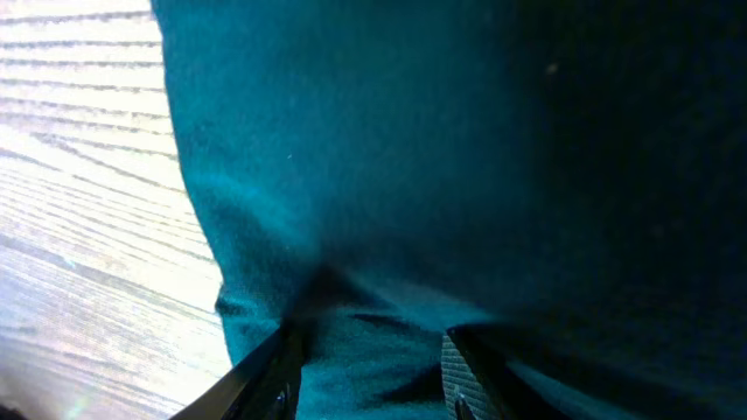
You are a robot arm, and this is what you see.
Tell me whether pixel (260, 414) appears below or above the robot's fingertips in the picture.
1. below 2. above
1
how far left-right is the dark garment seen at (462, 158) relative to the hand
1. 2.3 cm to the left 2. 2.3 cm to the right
2
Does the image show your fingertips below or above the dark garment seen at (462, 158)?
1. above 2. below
2
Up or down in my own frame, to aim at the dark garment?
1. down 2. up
2
